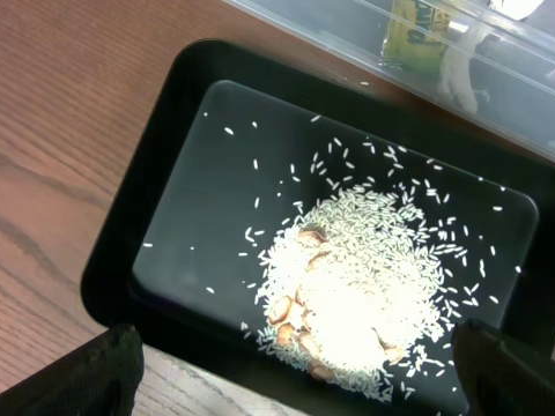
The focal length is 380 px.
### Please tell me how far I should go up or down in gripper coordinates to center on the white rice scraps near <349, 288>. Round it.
0.09 metres down

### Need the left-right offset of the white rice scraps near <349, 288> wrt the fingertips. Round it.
0.04 metres right

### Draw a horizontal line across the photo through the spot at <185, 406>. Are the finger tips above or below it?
Above

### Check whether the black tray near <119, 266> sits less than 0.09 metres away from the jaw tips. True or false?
False

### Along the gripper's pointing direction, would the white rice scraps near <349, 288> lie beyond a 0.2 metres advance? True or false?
False

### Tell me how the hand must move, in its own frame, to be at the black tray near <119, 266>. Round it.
0.12 metres left, 0.07 metres down and 0.14 metres forward

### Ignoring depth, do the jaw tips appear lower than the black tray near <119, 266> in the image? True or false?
True

